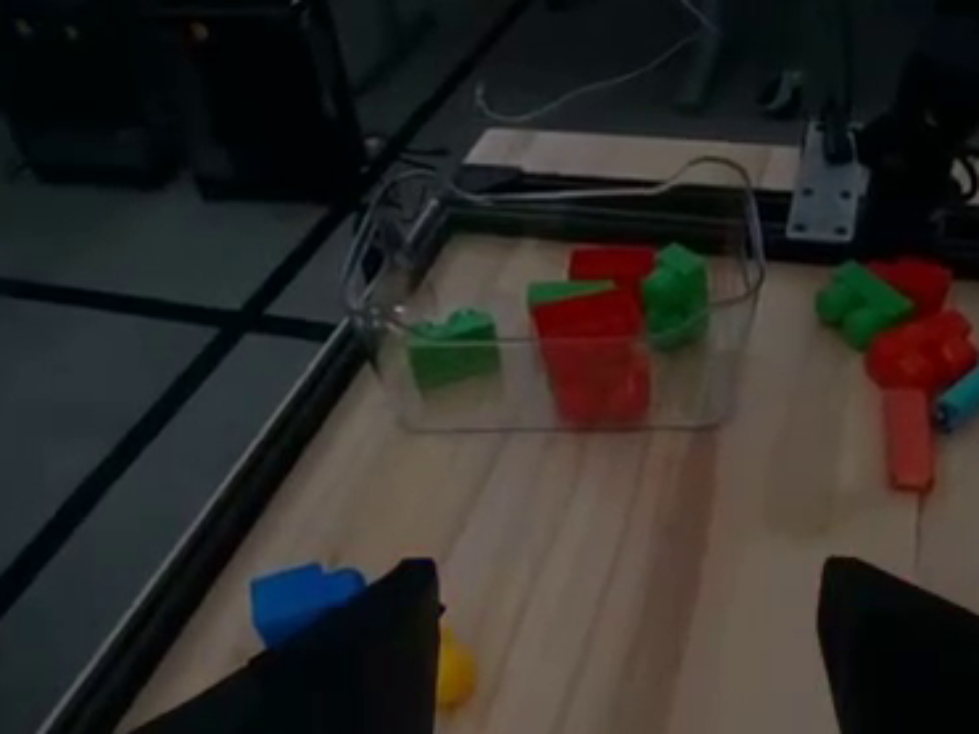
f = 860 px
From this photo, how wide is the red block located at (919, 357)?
6.5 cm
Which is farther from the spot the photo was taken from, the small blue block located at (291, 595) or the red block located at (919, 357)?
the red block
